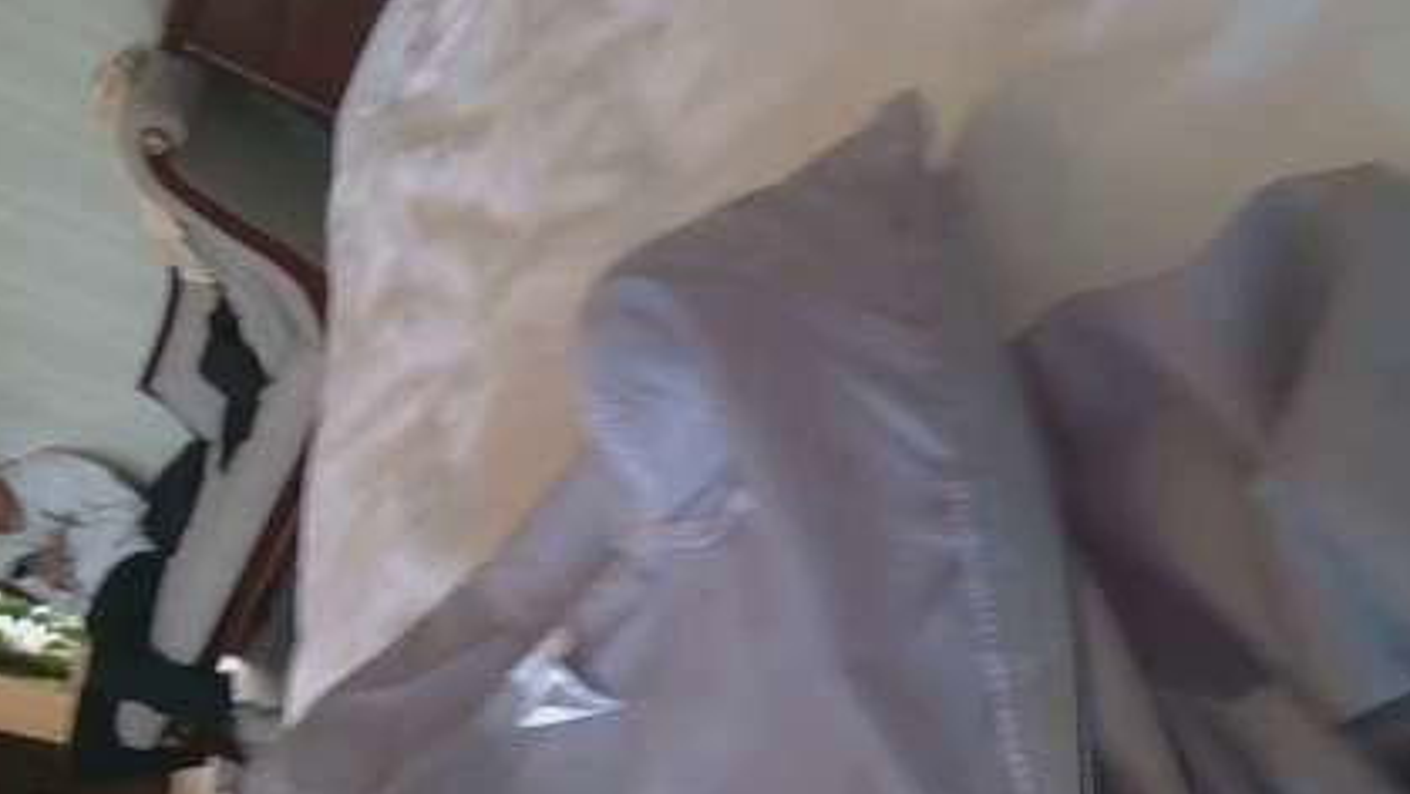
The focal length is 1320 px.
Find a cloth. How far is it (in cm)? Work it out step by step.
Location: (79, 502)
Endpoints: (23, 537), (142, 516)
Size in the image = √((142 - 23)² + (537 - 516)²) = 121 px
Real size ≈ 37.1 cm
Depth = focal length · real size / size in the image = 1320 · 37.1 / 121 = 404.7 cm
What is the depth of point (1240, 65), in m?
0.30
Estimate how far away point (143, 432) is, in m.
4.09
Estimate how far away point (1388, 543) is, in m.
0.19
